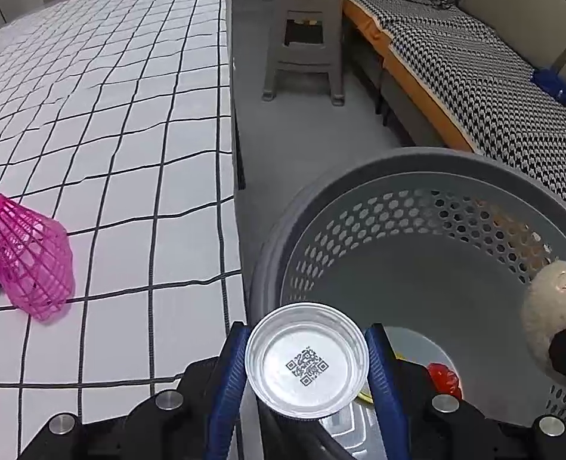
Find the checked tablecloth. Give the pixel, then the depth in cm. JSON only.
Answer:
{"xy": [99, 110], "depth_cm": 28.8}

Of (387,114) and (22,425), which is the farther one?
(387,114)

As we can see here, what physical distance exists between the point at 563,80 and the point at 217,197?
130.8 cm

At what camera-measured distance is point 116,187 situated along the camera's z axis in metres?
0.222

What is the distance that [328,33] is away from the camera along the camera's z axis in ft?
4.524

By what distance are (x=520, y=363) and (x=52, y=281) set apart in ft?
1.237

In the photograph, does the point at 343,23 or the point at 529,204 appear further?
the point at 343,23

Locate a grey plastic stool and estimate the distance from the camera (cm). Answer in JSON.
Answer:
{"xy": [305, 38], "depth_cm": 142.5}

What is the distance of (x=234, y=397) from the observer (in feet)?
0.298

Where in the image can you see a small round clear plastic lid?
[308, 367]

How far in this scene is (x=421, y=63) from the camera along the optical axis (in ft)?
3.178

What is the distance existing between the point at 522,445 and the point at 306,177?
49.48 inches

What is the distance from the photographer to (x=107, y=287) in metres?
0.176

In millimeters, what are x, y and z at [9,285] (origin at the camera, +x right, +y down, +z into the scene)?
(-143, 27, 149)

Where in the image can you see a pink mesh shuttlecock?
(24, 253)

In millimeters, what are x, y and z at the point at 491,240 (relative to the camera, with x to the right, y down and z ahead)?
(193, 9, 301)

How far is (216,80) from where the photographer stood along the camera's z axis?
30.2cm

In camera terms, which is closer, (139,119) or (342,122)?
(139,119)

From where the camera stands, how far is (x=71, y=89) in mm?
324

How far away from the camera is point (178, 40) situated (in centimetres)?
37.7

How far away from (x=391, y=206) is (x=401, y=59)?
95.8 cm

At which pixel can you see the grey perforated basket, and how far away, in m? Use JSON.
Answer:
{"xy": [427, 175], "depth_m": 0.282}
